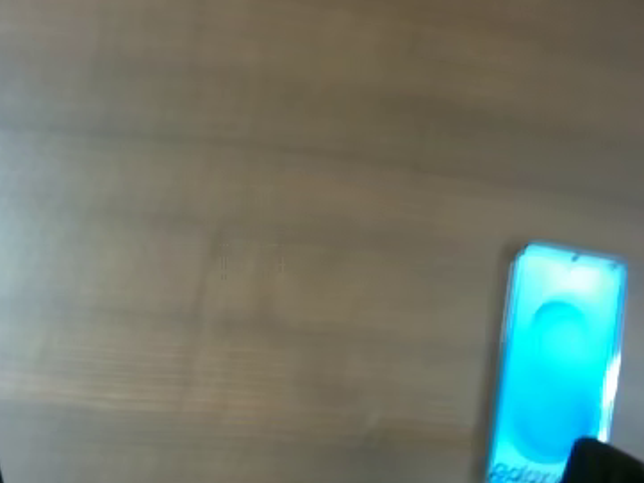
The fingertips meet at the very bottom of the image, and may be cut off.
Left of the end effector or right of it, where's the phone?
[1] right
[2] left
1

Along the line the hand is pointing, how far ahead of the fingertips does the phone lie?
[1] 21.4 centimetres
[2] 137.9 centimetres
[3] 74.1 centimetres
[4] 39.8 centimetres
1

